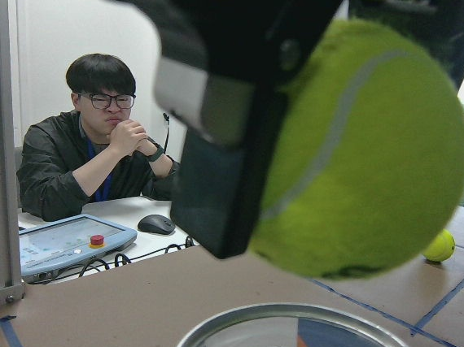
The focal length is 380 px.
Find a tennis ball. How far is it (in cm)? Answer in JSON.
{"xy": [366, 180], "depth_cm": 8.3}
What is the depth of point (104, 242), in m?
0.89
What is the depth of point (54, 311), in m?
0.48
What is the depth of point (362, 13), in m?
0.11
